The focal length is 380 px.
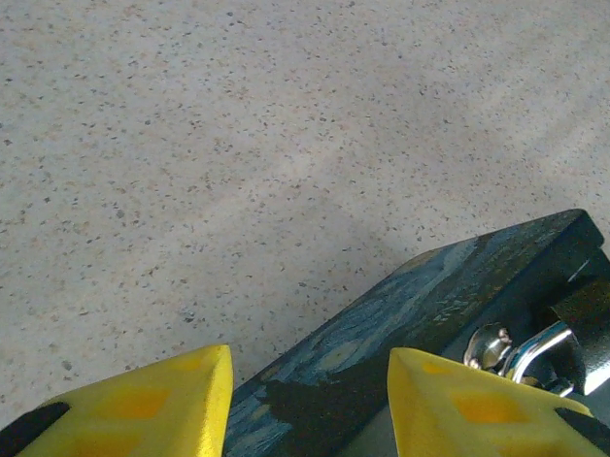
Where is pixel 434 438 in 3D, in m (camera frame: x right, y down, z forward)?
(0.021, 0.035, 0.062)

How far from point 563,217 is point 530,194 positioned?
0.20 m

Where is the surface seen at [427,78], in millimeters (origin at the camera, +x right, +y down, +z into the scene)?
(106, -130, 326)

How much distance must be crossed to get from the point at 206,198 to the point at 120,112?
0.252ft

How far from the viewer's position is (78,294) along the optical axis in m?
0.20

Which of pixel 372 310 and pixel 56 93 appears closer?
pixel 372 310

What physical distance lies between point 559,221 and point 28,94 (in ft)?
0.95

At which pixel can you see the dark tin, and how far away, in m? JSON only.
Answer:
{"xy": [430, 297], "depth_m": 0.163}

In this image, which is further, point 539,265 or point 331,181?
point 331,181

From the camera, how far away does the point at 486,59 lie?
0.35 metres

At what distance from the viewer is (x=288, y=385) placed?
166 mm

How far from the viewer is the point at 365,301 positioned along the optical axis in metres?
0.23

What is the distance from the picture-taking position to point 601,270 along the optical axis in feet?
0.47

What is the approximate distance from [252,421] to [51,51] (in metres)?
0.25

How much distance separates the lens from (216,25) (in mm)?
275

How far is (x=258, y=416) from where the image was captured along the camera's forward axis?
151 mm

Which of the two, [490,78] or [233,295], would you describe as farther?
[490,78]

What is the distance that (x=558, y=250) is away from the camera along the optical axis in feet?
0.46
